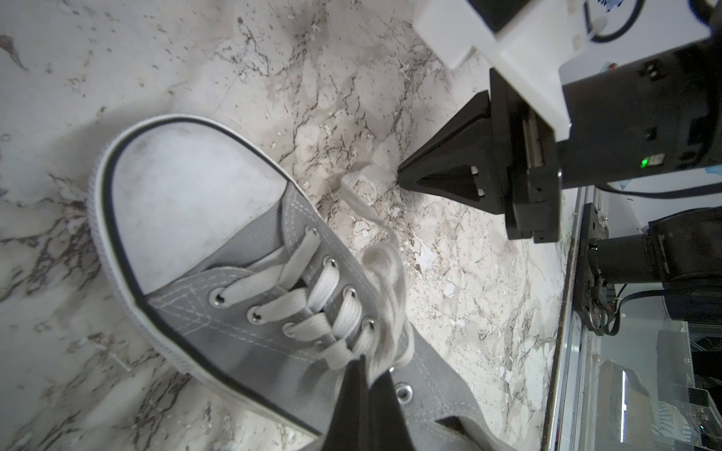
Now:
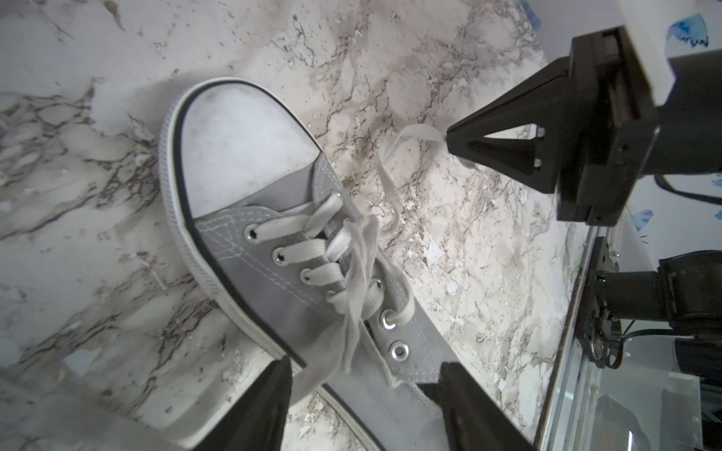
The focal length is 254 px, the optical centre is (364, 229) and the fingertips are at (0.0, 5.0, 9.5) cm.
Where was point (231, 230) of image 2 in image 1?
[192, 300]
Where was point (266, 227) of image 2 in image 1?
[234, 290]
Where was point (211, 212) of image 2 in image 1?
[164, 284]
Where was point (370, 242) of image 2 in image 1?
[356, 278]
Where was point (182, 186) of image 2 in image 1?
[124, 260]
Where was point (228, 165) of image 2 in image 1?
[176, 226]
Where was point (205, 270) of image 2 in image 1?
[170, 348]
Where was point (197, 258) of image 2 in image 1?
[158, 337]
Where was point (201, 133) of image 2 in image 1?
[136, 195]
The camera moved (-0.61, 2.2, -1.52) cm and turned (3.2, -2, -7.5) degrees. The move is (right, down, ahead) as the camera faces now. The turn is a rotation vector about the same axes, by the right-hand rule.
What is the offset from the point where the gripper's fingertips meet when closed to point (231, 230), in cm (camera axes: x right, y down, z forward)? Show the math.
Match in image 1: (192, 300)
Lens distortion: small
Without the rotation = (192, 300) rotated by (-3.2, 2, 7.5) degrees = (194, 291)
Disparity in y = 291 - 230 = 61 px
Pixels from centre = 291 - 229 = 62 px
Depth = (focal length × move down - pixels from centre × move ahead) / disparity = (254 × 2.2 - 62 × (-1.52)) / 61 = (558.8 - (-94.24)) / 61 = 653.04 / 61 = 10.7 cm
Right of the camera = (x - centre x) × depth / focal length = (231 - 364) × 10.7 / 254 = -5.6 cm
Down from the camera = (y - centre y) × depth / focal length = (230 - 229) × 10.7 / 254 = 0.0 cm
Offset = (right, down, depth) - fingertips = (-5.6, 0.0, 10.7) - (0.0, 5.0, 9.5) = (-5.6, -5.0, 1.2) cm
Would closing now pinch that exact spot? no
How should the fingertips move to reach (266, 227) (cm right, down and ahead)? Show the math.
Match in image 1: (234, 290)
Lens distortion: small
Without the rotation = (234, 290) rotated by (-3.2, 2, 7.5) degrees = (236, 287)
Disparity in y = 287 - 227 = 60 px
Pixels from centre = 287 - 229 = 58 px
Depth = (focal length × move down - pixels from centre × move ahead) / disparity = (254 × 2.2 - 58 × (-1.52)) / 60 = (558.8 - (-88.16)) / 60 = 646.96 / 60 = 10.8 cm
Right of the camera = (x - centre x) × depth / focal length = (266 - 364) × 10.8 / 254 = -4.2 cm
Down from the camera = (y - centre y) × depth / focal length = (227 - 229) × 10.8 / 254 = -0.1 cm
Offset = (right, down, depth) - fingertips = (-4.2, -0.1, 10.8) - (0.0, 5.0, 9.5) = (-4.2, -5.1, 1.3) cm
Would closing now pinch that exact spot? no
